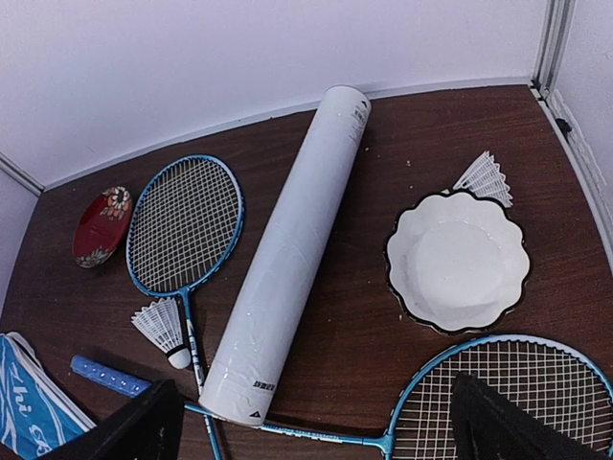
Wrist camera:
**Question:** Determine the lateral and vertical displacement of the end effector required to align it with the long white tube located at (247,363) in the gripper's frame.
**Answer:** left by 5.7 cm, then down by 12.6 cm

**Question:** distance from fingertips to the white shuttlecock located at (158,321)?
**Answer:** roughly 29.7 cm

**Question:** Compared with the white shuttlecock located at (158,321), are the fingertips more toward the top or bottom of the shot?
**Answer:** bottom

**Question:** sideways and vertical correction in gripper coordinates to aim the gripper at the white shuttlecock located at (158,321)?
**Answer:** left by 17.4 cm, then down by 14.1 cm

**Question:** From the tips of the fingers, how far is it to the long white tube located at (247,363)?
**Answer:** roughly 19.0 cm

